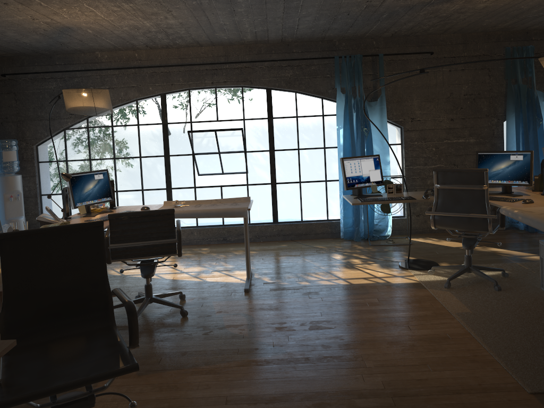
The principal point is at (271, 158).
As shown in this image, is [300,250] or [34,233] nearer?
[34,233]

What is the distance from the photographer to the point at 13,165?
574 cm

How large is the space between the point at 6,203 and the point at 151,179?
49.2ft

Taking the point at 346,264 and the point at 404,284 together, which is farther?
the point at 346,264

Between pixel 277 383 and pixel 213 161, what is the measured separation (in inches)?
676

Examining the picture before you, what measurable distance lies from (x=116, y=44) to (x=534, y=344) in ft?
16.4

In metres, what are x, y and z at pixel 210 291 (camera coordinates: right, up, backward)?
(-0.55, -1.19, -4.19)

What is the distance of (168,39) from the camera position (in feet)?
17.5

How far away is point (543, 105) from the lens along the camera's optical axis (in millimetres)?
5792

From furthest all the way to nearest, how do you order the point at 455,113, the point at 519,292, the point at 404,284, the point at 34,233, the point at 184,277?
the point at 455,113 → the point at 184,277 → the point at 404,284 → the point at 519,292 → the point at 34,233

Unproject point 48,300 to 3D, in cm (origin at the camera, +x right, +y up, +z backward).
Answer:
(-103, -65, -215)

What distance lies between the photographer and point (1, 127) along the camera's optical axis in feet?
19.6

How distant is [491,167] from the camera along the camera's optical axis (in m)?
4.24

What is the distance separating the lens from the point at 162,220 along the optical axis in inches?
141

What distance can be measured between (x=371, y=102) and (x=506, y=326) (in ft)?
10.4

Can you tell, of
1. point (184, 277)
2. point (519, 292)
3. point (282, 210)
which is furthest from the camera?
point (282, 210)

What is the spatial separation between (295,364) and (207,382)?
0.53m

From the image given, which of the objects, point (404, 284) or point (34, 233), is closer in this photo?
point (34, 233)

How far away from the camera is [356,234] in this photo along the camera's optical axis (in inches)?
226

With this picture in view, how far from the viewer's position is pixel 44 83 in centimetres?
594

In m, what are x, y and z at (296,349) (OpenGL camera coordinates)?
(0.15, -1.22, -2.99)

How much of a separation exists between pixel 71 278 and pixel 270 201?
50.3 feet

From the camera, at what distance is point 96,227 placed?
7.33 ft
